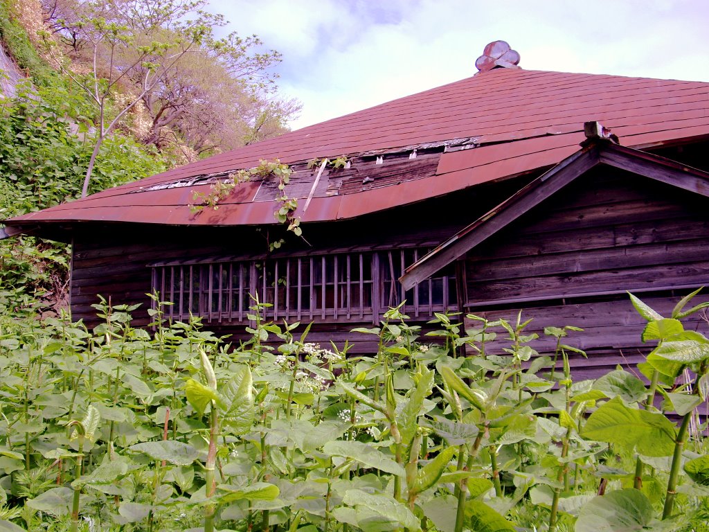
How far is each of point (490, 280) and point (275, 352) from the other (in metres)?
3.72

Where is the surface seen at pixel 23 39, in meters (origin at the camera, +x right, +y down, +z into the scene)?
(-13.36, -9.16, 18.86)

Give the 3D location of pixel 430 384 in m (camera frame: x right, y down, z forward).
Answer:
(0.13, 0.21, 0.82)

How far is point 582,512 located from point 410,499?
0.28m

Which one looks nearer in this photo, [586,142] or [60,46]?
[586,142]

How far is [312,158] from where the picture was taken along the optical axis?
8.04 metres

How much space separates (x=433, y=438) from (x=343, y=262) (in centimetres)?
489

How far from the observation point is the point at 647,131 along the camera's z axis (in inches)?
217

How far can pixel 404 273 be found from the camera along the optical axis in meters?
4.44

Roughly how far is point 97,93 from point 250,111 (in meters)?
14.7

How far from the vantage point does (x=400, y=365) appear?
2.67 m

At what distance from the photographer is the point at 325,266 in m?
6.97

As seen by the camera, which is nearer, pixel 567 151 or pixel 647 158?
pixel 647 158

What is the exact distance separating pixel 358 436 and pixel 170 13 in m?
22.6

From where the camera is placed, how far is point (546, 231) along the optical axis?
484cm

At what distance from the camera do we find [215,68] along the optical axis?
24047mm

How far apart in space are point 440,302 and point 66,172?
1324cm

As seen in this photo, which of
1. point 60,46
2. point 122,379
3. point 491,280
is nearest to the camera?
point 122,379

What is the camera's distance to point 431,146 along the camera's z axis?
22.9 feet

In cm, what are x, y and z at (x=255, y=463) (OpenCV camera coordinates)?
(-27, 54, 129)

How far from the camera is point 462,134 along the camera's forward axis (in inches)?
281

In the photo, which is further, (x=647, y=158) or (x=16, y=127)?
(x=16, y=127)

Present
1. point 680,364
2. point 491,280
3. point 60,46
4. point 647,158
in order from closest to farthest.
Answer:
1. point 680,364
2. point 647,158
3. point 491,280
4. point 60,46
